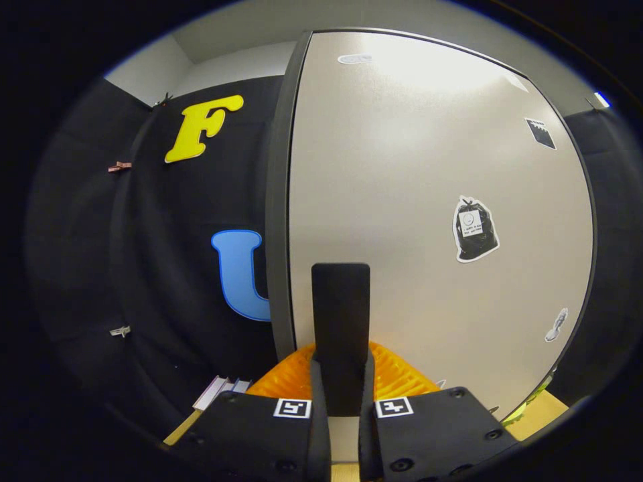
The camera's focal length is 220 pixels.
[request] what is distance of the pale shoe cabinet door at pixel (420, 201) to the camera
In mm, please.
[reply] 137 millimetres.
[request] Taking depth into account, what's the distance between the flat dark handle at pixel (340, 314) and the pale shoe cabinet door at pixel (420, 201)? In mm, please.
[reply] 100 millimetres.
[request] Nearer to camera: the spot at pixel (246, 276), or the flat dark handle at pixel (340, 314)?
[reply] The flat dark handle at pixel (340, 314).
